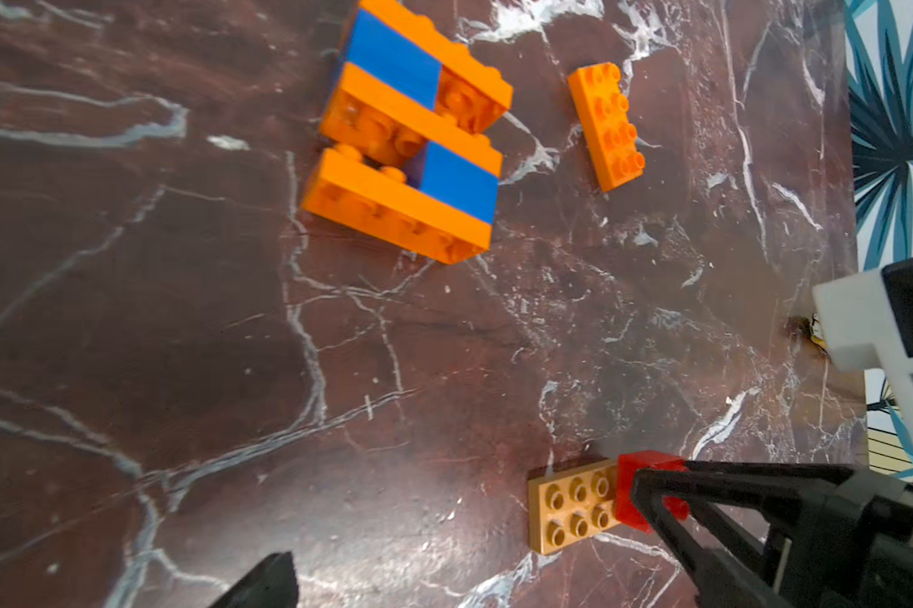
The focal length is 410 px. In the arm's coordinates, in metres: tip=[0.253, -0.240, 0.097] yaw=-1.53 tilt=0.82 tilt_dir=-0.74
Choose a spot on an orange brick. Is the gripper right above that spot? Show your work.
Orange brick: pixel (601, 105)
Going straight down, the gripper lands at: (365, 486)
Offset right in the image ≈ 0.124 m
Offset up in the image ≈ 0.181 m
Image right, in the arm's axes = (cos(yaw), sin(yaw)) = (cos(-1.53), sin(-1.53)) = (0.041, -0.999)
Image up, in the arm's axes = (-sin(yaw), cos(yaw)) = (0.999, 0.041)
Move = offset right * image right + offset up * image up = 0.124 * (0.041, -0.999) + 0.181 * (0.999, 0.041) = (0.186, -0.116) m
New position = tip + move = (0.253, -0.240) + (0.186, -0.116) = (0.439, -0.356) m
Length of the move = sqrt(0.186^2 + (-0.116)^2) = 0.219 m
Lined up (within 0.02 m)? 0.219 >= 0.02, so no
